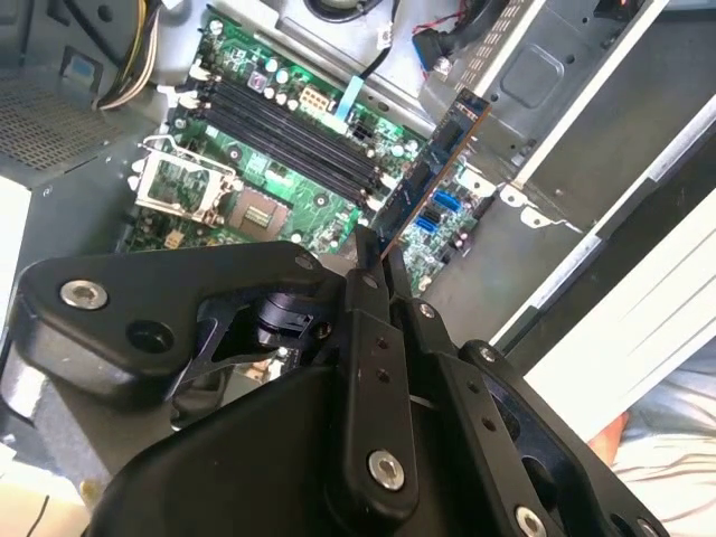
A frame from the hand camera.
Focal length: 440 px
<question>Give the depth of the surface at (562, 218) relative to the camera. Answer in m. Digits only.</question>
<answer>0.21</answer>
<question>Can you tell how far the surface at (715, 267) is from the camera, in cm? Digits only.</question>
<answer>41</answer>
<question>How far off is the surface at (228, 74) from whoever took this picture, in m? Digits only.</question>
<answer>0.31</answer>
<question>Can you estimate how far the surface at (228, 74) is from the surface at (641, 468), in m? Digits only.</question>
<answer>0.95</answer>
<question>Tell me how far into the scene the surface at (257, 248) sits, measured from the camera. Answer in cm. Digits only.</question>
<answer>11</answer>
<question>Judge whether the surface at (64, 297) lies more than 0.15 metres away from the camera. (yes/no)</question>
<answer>no</answer>
